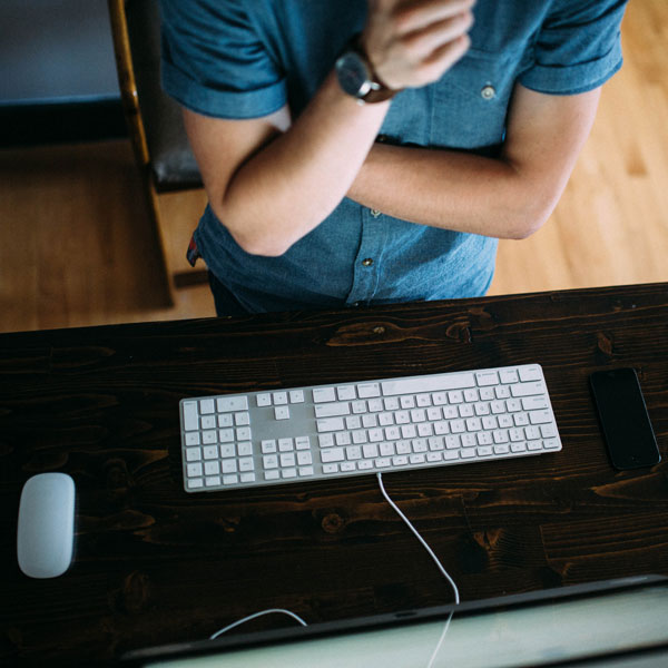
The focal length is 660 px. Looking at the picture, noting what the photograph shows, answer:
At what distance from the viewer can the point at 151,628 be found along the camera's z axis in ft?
2.39

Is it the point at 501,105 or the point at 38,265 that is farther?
the point at 38,265

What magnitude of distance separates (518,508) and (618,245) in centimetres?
146

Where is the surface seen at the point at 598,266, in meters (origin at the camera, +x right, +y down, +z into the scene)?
(0.81, -0.21, 2.01)

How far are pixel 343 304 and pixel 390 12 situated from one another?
53 centimetres

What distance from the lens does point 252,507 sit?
79 centimetres

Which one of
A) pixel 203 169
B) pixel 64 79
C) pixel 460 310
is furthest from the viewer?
pixel 64 79

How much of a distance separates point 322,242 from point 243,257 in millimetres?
144

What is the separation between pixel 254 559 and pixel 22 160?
1.64 meters

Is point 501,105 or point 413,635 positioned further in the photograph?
point 501,105

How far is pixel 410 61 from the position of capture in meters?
0.56

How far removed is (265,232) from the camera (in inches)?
28.6

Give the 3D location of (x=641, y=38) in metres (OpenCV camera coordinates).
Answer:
(1.11, -1.06, 2.36)

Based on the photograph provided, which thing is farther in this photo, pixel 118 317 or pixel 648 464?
pixel 118 317

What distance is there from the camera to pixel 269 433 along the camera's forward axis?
2.67 feet

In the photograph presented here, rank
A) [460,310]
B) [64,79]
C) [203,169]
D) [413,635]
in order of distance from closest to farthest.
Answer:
[413,635] < [203,169] < [460,310] < [64,79]

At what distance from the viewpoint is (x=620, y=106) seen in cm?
224

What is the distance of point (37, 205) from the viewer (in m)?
1.90

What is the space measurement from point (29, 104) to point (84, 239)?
38 cm

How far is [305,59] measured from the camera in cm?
70

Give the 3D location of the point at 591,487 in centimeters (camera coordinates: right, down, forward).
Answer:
(33, 20, 84)

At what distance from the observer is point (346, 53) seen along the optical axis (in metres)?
0.59

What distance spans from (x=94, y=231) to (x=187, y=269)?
11.5 inches
